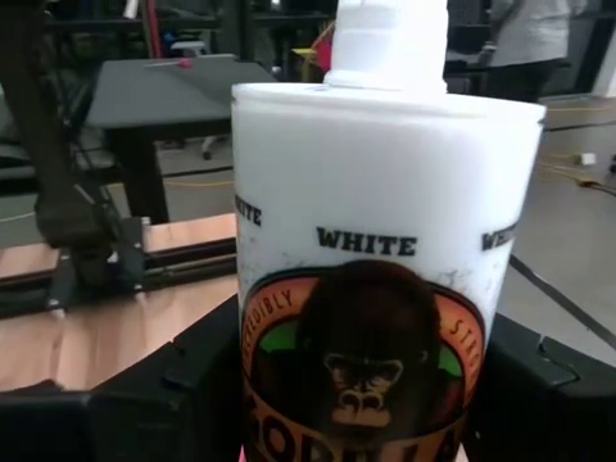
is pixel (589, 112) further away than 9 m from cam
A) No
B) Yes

A

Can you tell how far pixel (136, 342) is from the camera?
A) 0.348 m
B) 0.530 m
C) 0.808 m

B

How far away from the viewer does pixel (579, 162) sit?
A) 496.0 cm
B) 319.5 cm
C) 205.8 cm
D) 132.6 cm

B

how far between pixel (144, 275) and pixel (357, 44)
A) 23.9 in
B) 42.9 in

A

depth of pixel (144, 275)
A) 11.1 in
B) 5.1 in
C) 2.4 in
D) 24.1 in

D

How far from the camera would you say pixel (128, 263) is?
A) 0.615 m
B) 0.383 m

A

